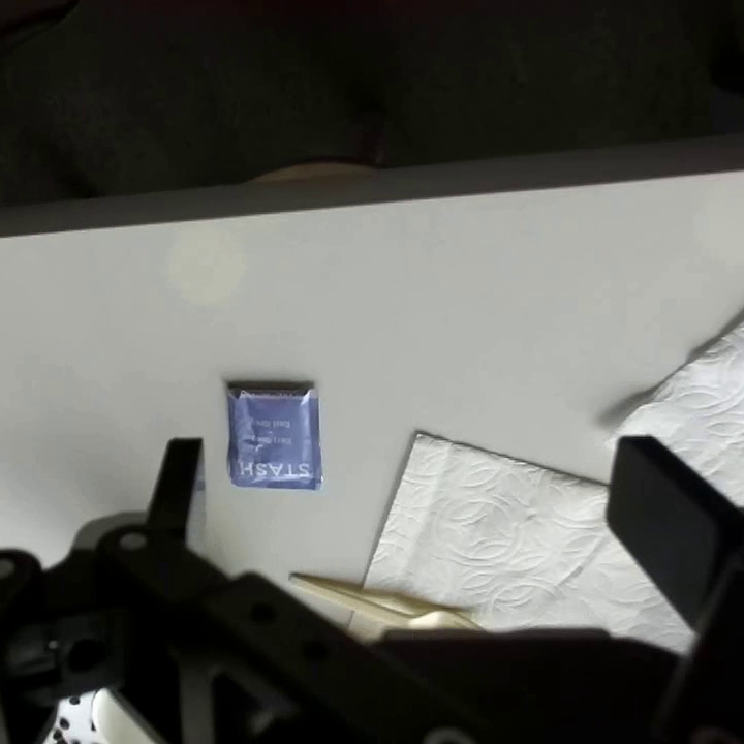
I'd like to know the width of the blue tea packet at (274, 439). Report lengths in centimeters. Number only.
6.0

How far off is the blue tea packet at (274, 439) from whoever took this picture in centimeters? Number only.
50.0

